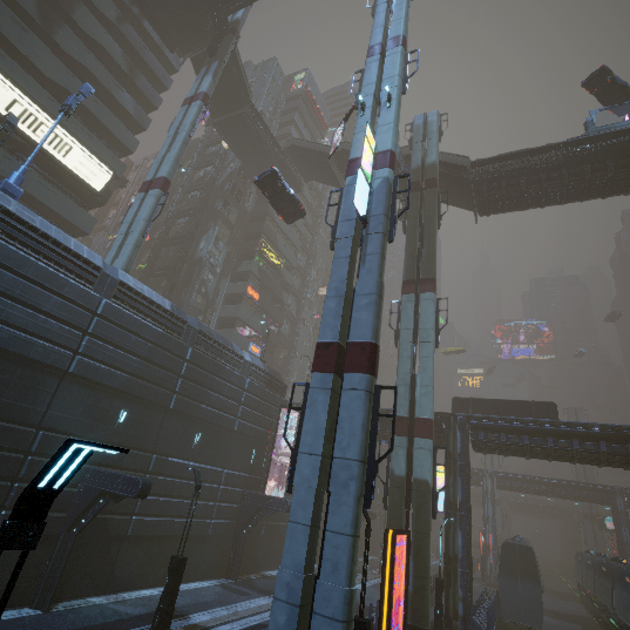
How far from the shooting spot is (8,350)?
14072 mm

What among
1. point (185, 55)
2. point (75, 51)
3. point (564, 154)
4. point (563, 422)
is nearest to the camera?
point (563, 422)

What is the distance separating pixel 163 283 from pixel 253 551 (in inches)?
1036

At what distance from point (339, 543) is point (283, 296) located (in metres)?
41.0

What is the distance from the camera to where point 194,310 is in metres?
37.6

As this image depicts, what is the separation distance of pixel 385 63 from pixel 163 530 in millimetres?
27080

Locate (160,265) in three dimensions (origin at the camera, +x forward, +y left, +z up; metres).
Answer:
(41.49, 17.29, 5.57)

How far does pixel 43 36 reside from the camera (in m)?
26.5

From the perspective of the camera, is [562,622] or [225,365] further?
[562,622]

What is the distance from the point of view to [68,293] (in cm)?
1603

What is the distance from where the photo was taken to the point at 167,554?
20.5 metres

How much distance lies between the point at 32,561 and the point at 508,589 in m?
29.8

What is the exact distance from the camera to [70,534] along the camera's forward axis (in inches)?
610

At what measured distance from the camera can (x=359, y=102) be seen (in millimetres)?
18781

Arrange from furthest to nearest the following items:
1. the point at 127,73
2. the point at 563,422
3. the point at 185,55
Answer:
the point at 185,55 > the point at 127,73 > the point at 563,422

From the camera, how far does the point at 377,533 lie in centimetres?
4875

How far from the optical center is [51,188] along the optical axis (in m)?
26.3

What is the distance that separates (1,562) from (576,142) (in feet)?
125

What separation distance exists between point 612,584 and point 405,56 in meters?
39.0

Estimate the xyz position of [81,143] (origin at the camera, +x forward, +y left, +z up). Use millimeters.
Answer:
(27802, 17804, 13097)

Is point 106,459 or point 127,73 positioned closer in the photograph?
point 106,459

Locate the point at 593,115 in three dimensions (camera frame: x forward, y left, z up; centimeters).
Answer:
(2644, -1992, 1434)

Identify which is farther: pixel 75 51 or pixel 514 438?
pixel 75 51
